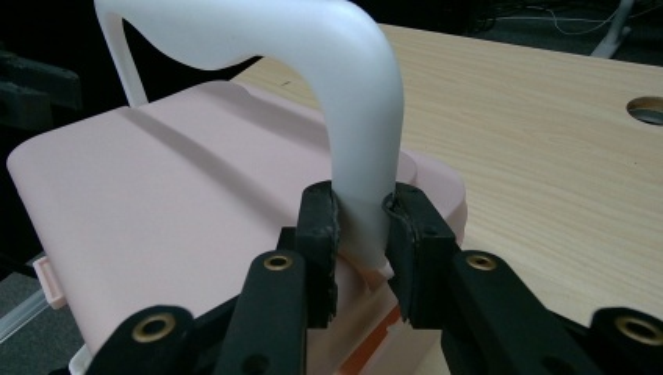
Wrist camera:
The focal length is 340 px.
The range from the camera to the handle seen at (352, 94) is 0.08 meters.
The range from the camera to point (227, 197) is 0.15 meters.
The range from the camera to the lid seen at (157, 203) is 0.14 meters.
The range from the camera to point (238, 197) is 0.15 meters.
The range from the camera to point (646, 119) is 0.36 meters.
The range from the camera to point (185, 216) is 0.13 meters.
